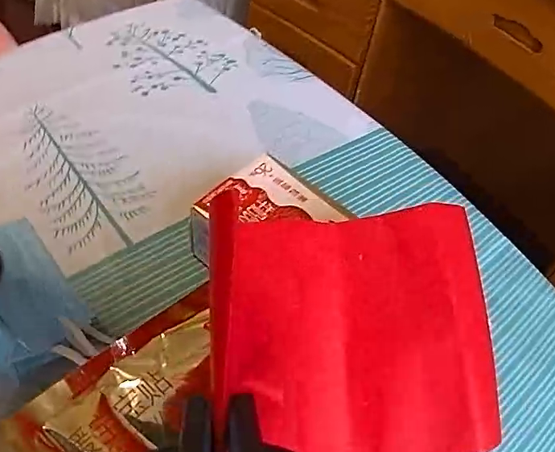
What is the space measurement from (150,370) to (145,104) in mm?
220

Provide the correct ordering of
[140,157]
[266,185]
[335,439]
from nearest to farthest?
[335,439], [266,185], [140,157]

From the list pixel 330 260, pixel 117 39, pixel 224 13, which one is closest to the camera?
pixel 330 260

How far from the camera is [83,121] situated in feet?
0.995

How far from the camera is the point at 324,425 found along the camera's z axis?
0.439 feet

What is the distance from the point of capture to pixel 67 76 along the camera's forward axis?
1.099 feet

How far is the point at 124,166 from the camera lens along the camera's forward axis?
28.1 centimetres

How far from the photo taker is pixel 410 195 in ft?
0.979

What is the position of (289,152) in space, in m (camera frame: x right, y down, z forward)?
(0.008, -0.046, 0.307)

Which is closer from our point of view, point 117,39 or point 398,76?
point 117,39

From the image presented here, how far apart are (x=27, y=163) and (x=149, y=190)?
0.082 m

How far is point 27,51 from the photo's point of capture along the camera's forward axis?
1.165 feet

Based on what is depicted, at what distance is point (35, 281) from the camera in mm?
205

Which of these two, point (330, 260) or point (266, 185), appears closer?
point (330, 260)

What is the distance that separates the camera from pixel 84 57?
0.354 metres

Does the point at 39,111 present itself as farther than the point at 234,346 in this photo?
Yes

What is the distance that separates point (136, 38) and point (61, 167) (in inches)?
6.30

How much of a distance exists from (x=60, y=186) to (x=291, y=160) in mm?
139

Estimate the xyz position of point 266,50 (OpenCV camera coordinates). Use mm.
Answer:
(-6, -143, 385)

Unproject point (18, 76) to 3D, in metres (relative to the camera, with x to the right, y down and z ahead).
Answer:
(-0.195, -0.121, 0.331)

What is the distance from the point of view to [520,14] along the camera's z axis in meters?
0.603

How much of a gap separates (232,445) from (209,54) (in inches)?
13.04

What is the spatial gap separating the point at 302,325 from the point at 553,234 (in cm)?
76.2
